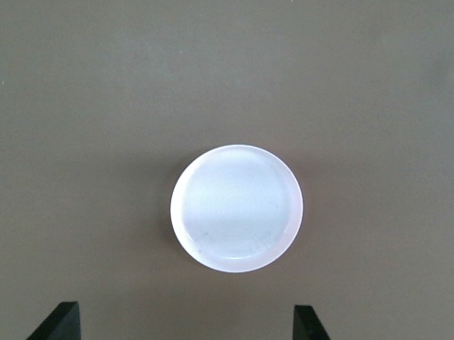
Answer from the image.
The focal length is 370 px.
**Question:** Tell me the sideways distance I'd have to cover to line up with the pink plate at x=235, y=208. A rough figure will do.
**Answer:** right by 2 inches

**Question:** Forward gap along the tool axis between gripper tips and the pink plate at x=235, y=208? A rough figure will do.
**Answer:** roughly 14 inches

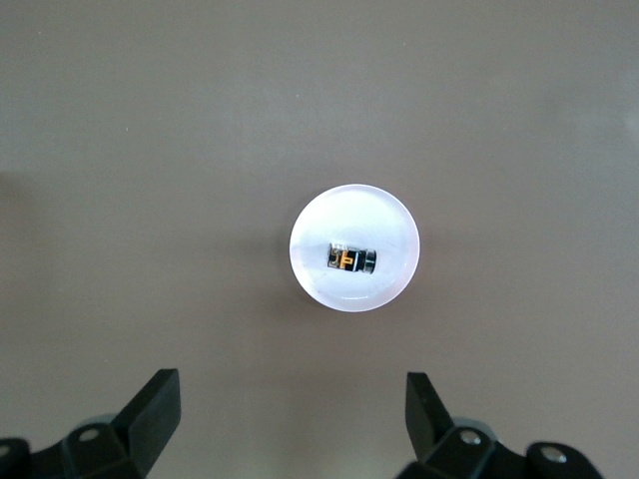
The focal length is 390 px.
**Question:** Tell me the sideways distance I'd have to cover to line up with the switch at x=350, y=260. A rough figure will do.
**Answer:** right by 2 inches

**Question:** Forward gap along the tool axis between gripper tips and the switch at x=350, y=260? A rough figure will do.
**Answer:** roughly 15 inches

